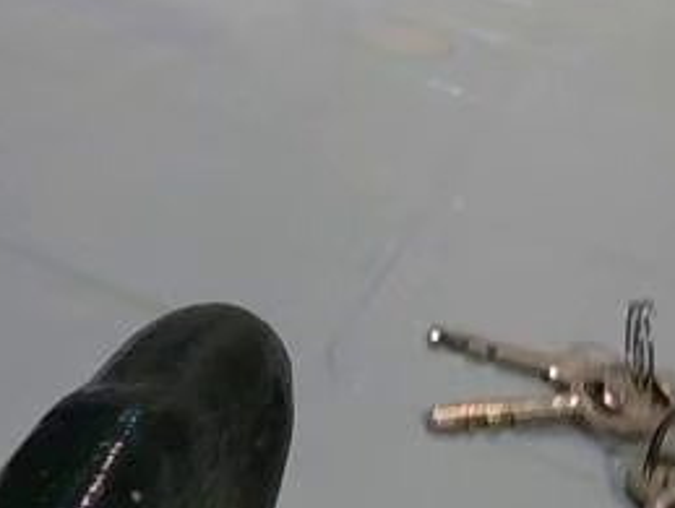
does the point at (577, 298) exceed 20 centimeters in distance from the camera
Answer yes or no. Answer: yes
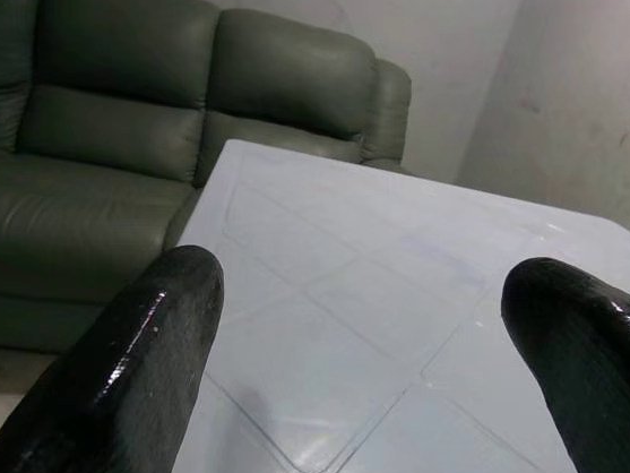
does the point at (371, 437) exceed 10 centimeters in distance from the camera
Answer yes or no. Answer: yes
